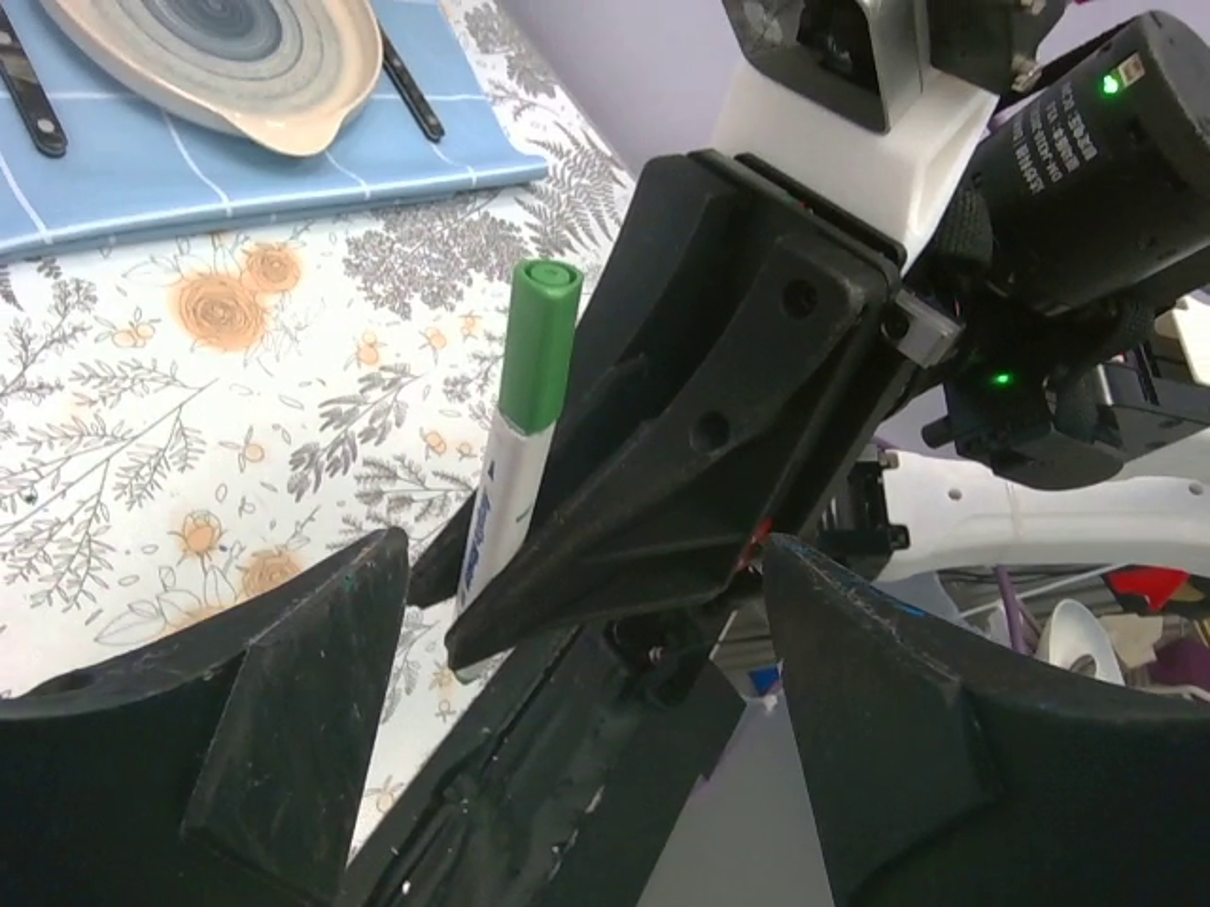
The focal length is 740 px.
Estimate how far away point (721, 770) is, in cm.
47.3
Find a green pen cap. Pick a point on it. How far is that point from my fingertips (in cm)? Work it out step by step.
Where the fingertips would meet: at (583, 550), depth ≈ 14.9 cm
Green pen cap: at (543, 307), depth ≈ 12.5 cm
Forward = object depth - fingertip depth = 12.5 - 14.9 = -2.4 cm
Right of the fingertips ≈ -0.6 cm
Down from the fingertips ≈ -4.4 cm
Distance = √(forward² + right² + down²) = √((-2.4)² + (-0.6)² + (-4.4)²) = 5.0 cm
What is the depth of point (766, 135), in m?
0.171
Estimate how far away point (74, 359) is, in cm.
32.8
